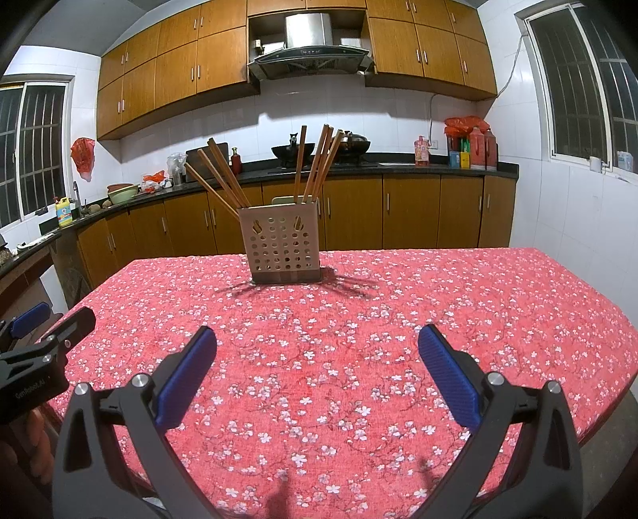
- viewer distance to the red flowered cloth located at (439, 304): 13.6 inches
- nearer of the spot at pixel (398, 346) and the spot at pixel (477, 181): the spot at pixel (398, 346)
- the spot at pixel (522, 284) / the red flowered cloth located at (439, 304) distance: 8.9 inches
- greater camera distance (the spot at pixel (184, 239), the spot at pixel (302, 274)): the spot at pixel (184, 239)
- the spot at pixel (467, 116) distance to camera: 65.6 inches
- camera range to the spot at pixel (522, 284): 14.3 inches
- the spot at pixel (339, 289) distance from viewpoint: 16.3 inches
